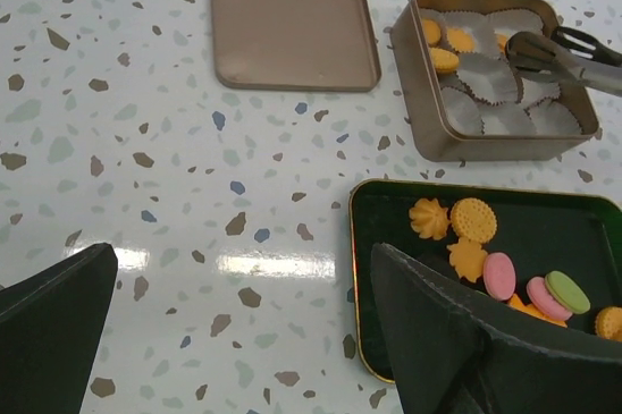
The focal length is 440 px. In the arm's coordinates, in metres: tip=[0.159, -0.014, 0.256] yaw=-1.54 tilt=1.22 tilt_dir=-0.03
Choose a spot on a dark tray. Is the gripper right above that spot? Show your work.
Dark tray: pixel (549, 231)
Where the gripper would land: (206, 314)
Offset right in the image ≈ 0.359 m
Offset up in the image ≈ 0.087 m
Image right, in the arm's axes = (cos(yaw), sin(yaw)) = (cos(-1.54), sin(-1.54)) = (0.031, -1.000)
Image up, in the arm's axes = (-sin(yaw), cos(yaw)) = (1.000, 0.031)
Move = offset right * image right + offset up * image up = 0.359 * (0.031, -1.000) + 0.087 * (1.000, 0.031) = (0.098, -0.356) m
New position = tip + move = (0.159, -0.014) + (0.098, -0.356) = (0.257, -0.370) m
Length of the move = sqrt(0.098^2 + (-0.356)^2) = 0.369 m
Lined up (within 0.02 m)? 0.369 >= 0.02, so no
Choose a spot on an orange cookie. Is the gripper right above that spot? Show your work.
Orange cookie: pixel (471, 216)
Where the gripper would land: (206, 314)
Offset right in the image ≈ 0.258 m
Offset up in the image ≈ 0.095 m
Image right, in the arm's axes = (cos(yaw), sin(yaw)) = (cos(-1.54), sin(-1.54)) = (0.031, -1.000)
Image up, in the arm's axes = (-sin(yaw), cos(yaw)) = (1.000, 0.031)
Move = offset right * image right + offset up * image up = 0.258 * (0.031, -1.000) + 0.095 * (1.000, 0.031) = (0.103, -0.255) m
New position = tip + move = (0.159, -0.014) + (0.103, -0.255) = (0.262, -0.269) m
Length of the move = sqrt(0.103^2 + (-0.255)^2) = 0.275 m
Lined up (within 0.02 m)? 0.275 >= 0.02, so no
